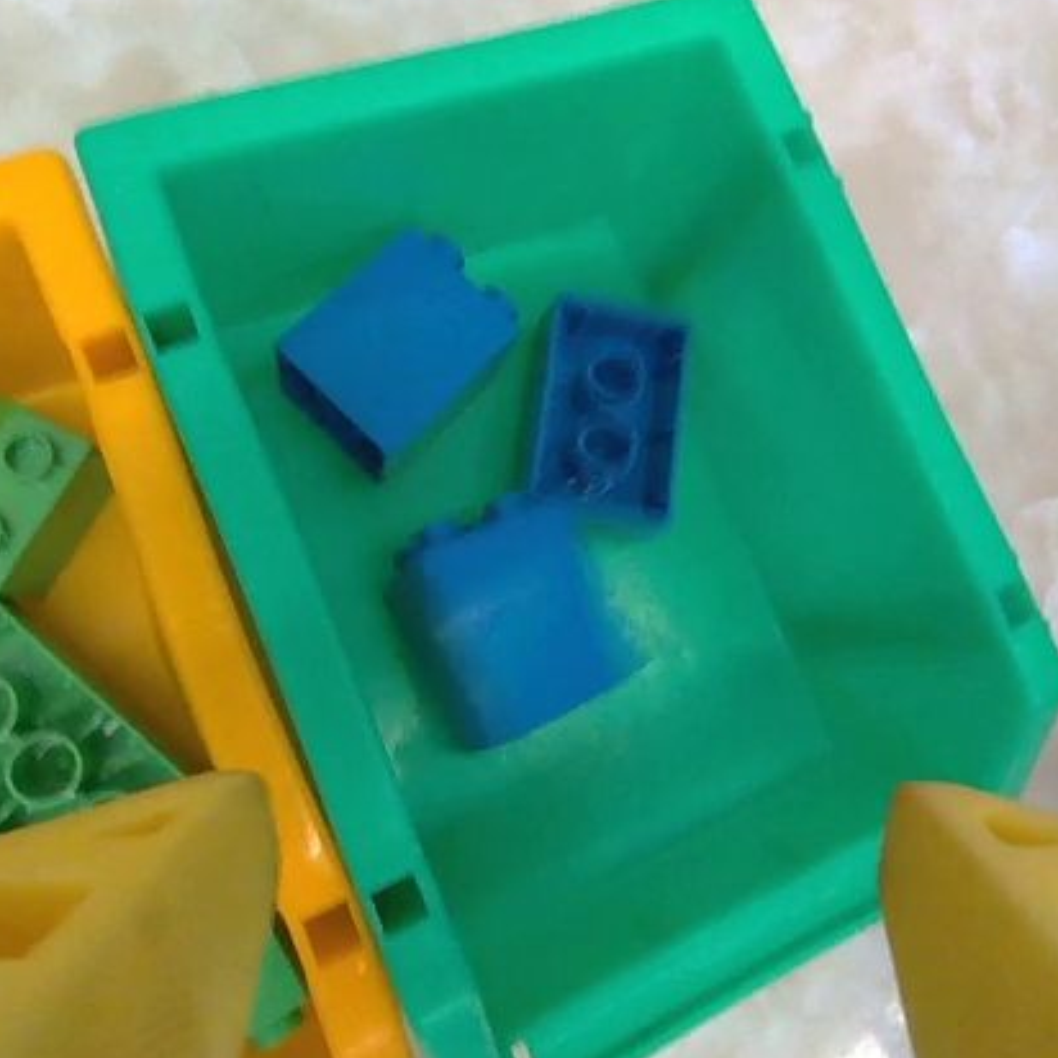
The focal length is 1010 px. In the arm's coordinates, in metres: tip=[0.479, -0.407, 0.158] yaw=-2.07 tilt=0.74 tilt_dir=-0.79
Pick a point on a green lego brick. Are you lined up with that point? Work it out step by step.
Green lego brick: pixel (14, 489)
Spot straight below the gripper: (421, 762)
Error right in the picture ~ -0.080 m
Error up in the picture ~ 0.049 m
Picture right, in the arm's axes = (cos(yaw), sin(yaw)) = (cos(-2.07), sin(-2.07)) = (-0.479, -0.878)
Picture up, in the arm's axes = (-sin(yaw), cos(yaw)) = (0.878, -0.479)
Move = error right * picture right + error up * picture up = -0.080 * (-0.479, -0.878) + 0.049 * (0.878, -0.479) = (0.081, 0.047) m
New position = tip + move = (0.479, -0.407) + (0.081, 0.047) = (0.560, -0.360) m
Length of the move = sqrt(0.081**2 + 0.047**2) = 0.094 m
Lined up (within 0.02 m)? 0.094 >= 0.02, so no
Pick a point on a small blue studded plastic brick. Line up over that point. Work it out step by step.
Small blue studded plastic brick: pixel (499, 599)
Spot straight below the gripper: (421, 762)
Error right in the picture ~ 0.010 m
Error up in the picture ~ 0.032 m
Picture right, in the arm's axes = (cos(yaw), sin(yaw)) = (cos(-2.07), sin(-2.07)) = (-0.479, -0.878)
Picture up, in the arm's axes = (-sin(yaw), cos(yaw)) = (0.878, -0.479)
Move = error right * picture right + error up * picture up = 0.010 * (-0.479, -0.878) + 0.032 * (0.878, -0.479) = (0.023, -0.024) m
New position = tip + move = (0.479, -0.407) + (0.023, -0.024) = (0.502, -0.431) m
Length of the move = sqrt(0.023**2 + (-0.024)**2) = 0.033 m
Lined up already (within 0.02 m)? 0.033 >= 0.02, so no
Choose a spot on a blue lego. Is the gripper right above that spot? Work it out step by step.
Blue lego: pixel (409, 335)
Spot straight below the gripper: (421, 762)
Error right in the picture ~ -0.010 m
Error up in the picture ~ 0.083 m
Picture right, in the arm's axes = (cos(yaw), sin(yaw)) = (cos(-2.07), sin(-2.07)) = (-0.479, -0.878)
Picture up, in the arm's axes = (-sin(yaw), cos(yaw)) = (0.878, -0.479)
Move = error right * picture right + error up * picture up = -0.010 * (-0.479, -0.878) + 0.083 * (0.878, -0.479) = (0.078, -0.031) m
New position = tip + move = (0.479, -0.407) + (0.078, -0.031) = (0.557, -0.438) m
Length of the move = sqrt(0.078**2 + (-0.031)**2) = 0.084 m
Lined up (within 0.02 m)? 0.084 >= 0.02, so no
